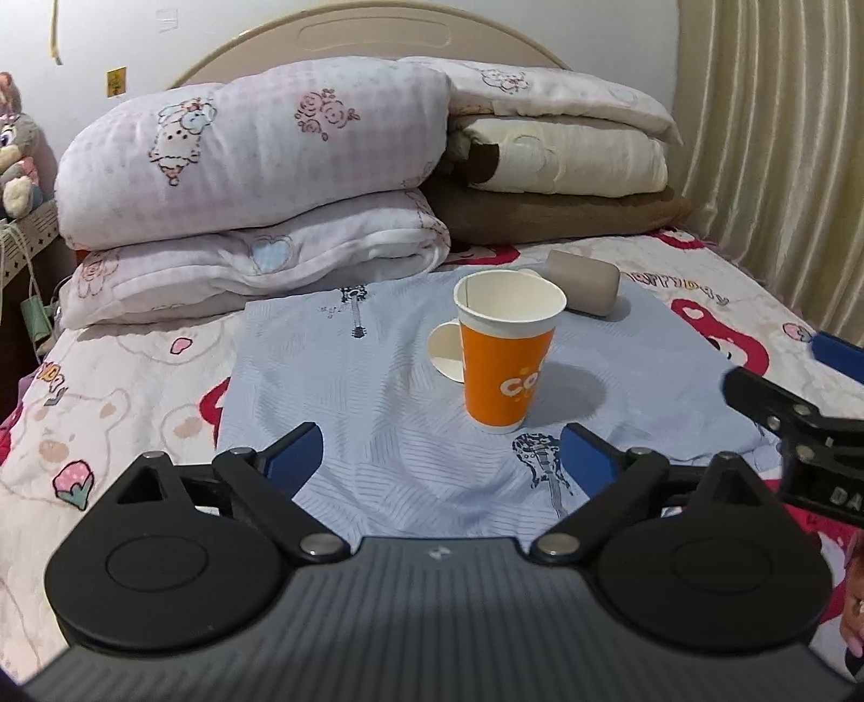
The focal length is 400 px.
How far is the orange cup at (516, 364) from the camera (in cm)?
36.3
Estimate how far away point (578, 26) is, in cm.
94.5
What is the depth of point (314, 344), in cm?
48.8
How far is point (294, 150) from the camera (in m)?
0.468
